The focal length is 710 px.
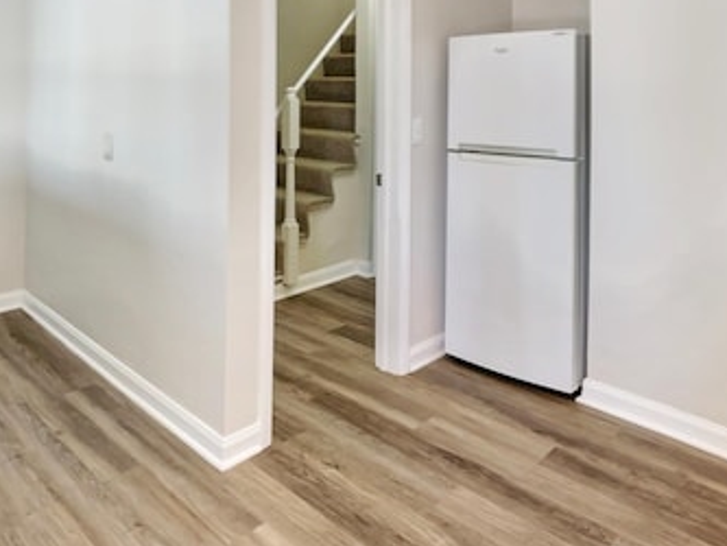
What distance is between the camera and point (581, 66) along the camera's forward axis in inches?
126

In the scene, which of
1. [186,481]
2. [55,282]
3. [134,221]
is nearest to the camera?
[186,481]

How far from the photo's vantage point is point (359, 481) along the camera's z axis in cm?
257

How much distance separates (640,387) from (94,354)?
8.50 ft

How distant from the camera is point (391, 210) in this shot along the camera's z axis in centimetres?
350

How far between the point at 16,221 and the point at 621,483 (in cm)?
373

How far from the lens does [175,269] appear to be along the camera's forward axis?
9.55 ft

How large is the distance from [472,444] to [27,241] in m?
3.08

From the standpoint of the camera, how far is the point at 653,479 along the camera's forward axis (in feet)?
8.73

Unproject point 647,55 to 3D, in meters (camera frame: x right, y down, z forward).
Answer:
(1.08, -0.83, 2.90)

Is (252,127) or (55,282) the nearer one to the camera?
(252,127)

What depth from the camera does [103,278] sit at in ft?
11.4

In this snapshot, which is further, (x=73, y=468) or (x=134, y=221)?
(x=134, y=221)

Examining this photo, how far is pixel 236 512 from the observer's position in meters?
2.35

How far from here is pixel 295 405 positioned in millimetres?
3196

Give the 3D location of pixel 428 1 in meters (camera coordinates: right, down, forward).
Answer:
(0.29, -1.25, 3.44)

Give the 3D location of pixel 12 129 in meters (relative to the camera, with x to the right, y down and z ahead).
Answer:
(-2.16, -0.87, 4.25)

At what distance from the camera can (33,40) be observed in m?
4.13

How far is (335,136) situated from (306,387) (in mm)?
2652

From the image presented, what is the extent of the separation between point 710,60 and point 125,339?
2.67 meters

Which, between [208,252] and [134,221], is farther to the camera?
[134,221]

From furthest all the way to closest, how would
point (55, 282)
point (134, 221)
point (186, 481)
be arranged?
point (55, 282)
point (134, 221)
point (186, 481)

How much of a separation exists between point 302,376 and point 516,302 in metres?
1.10
